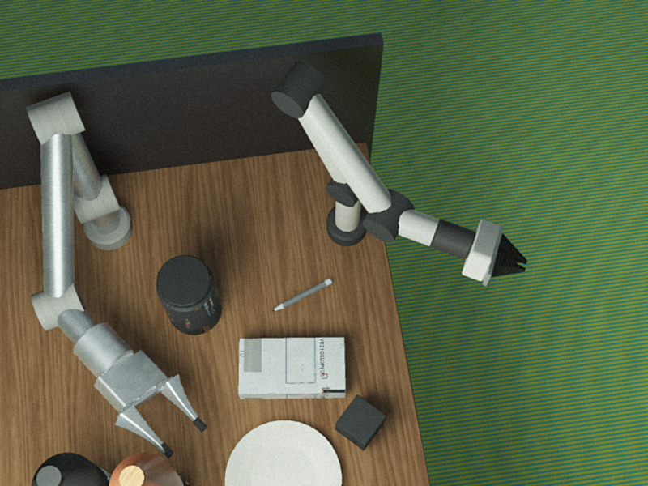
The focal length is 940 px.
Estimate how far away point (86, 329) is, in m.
1.410
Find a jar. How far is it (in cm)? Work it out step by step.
Location: (189, 295)
Edges: (164, 307), (214, 282)
Size in the image = √((214 − 164)² + (307 − 282)²) = 56 px
True size ≈ 8.6 cm
Depth = focal length × true size / size in the image = 940 × 8.6 / 56 = 144.4 cm
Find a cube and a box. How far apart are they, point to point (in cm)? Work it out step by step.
Cube: pixel (360, 422), depth ≈ 144.6 cm
Box: pixel (292, 368), depth ≈ 149.5 cm
Gap in the image plane ≈ 13.2 cm
Depth gap = 149.5 − 144.6 = 4.9 cm
Total distance = √(gap in the image plane² + depth gap²) = √(13.2² + 4.9²) = 14.1 cm
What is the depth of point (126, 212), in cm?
159.9
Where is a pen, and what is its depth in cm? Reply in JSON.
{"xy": [304, 294], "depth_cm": 157.1}
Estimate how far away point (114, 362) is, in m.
1.387
